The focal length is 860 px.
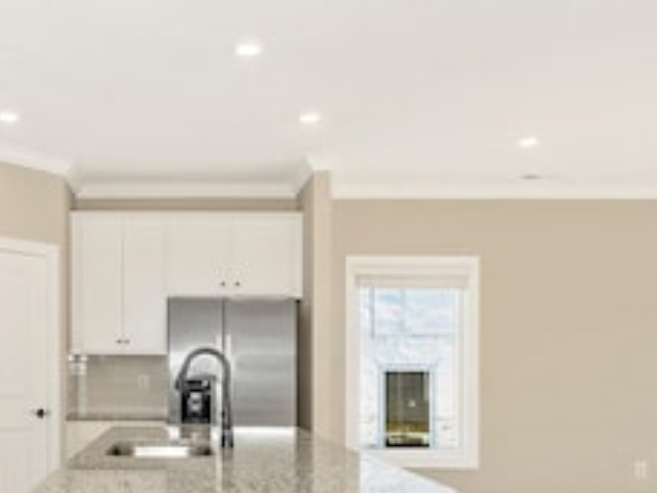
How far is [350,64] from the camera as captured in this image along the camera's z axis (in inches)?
172

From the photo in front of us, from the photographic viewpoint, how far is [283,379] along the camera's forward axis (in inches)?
235

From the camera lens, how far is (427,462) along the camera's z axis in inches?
266

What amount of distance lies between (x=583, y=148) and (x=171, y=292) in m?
2.92

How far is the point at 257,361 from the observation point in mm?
5973

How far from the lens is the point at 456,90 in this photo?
484 centimetres

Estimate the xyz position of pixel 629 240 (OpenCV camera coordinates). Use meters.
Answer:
(2.25, 0.02, 7.19)

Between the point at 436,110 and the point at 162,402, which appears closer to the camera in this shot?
the point at 436,110

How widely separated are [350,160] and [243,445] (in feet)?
11.2

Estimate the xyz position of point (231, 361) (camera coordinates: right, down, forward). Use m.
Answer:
(-0.69, 0.81, 5.95)

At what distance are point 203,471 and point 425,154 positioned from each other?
13.7ft

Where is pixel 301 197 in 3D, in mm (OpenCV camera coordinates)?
(-242, -339, 6644)

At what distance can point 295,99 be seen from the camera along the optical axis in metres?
4.84

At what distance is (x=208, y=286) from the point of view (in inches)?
249

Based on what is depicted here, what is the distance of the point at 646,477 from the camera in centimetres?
690

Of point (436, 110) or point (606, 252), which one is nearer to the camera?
point (436, 110)

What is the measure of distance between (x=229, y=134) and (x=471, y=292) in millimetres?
2531

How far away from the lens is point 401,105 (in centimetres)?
504

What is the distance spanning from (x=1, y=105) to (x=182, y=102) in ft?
3.25

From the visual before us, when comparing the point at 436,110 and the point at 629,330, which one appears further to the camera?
the point at 629,330

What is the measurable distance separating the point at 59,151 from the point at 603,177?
402cm
